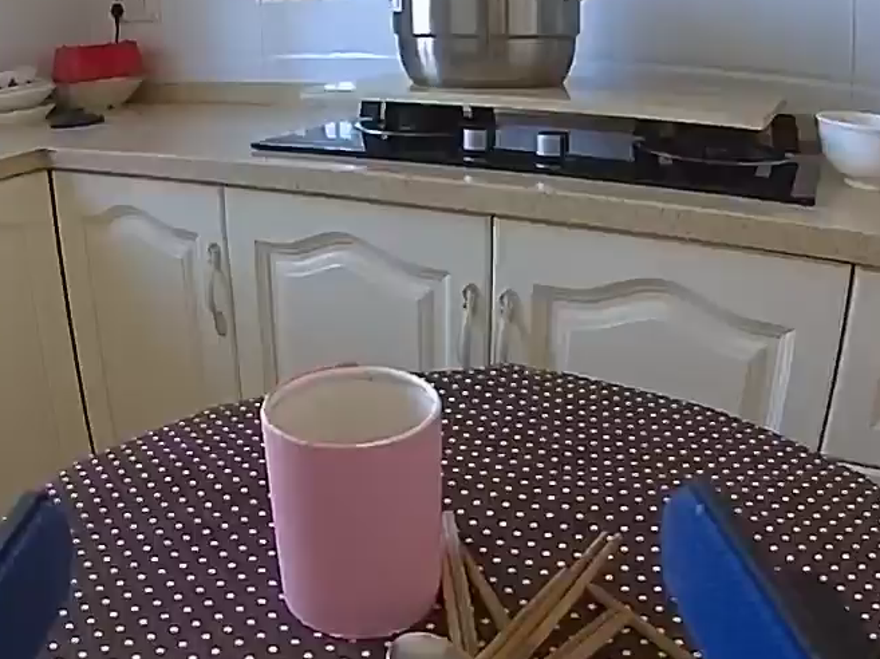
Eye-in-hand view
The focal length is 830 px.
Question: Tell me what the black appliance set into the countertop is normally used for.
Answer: Cooking and heating food.

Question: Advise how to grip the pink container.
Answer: Grip its sides gently, keeping it upright.

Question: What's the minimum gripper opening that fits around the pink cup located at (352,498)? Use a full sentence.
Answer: From the image, the width of the pink cup located at (352,498) is estimated at 0.079 m.

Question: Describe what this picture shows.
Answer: A pink cylindrical container and some thin wooden sticks rest on a dark polka-dot surface between two blue gripper jaws, with white kitchen cabinets, a stove and a metal pot behind.

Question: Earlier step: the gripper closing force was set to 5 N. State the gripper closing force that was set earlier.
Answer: 5 N

